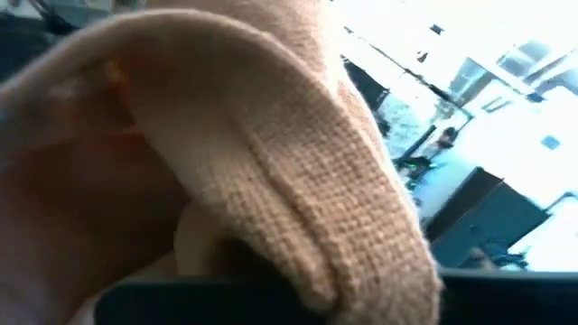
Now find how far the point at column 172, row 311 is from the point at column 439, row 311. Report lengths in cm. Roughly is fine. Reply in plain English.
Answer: Around 3 centimetres.
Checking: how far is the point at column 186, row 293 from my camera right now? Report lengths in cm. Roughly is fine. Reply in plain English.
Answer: Close to 4 centimetres.
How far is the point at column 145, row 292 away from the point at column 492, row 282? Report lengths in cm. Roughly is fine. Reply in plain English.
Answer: I get 4 centimetres.
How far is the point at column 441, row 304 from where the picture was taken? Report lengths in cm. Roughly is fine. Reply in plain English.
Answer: It's about 4 centimetres away.
